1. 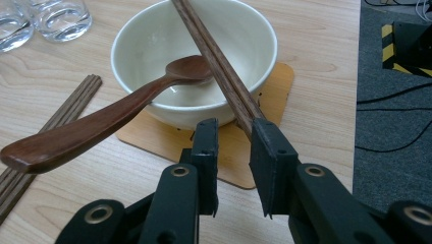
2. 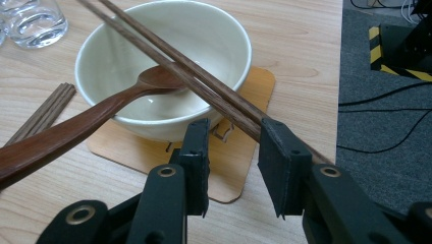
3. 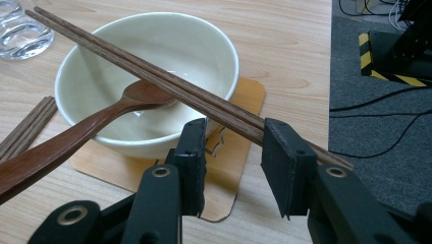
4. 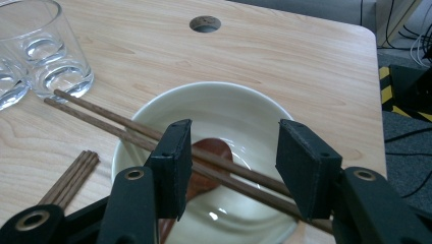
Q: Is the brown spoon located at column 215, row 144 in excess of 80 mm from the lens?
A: yes
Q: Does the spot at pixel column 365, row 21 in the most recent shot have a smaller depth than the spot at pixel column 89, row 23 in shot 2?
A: no
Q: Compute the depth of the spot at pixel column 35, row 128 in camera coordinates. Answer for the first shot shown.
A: 211 mm
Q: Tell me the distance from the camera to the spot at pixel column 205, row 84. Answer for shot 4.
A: 170 mm
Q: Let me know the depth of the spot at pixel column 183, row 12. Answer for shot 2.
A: 187 mm
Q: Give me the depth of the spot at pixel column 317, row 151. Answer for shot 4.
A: 73 mm
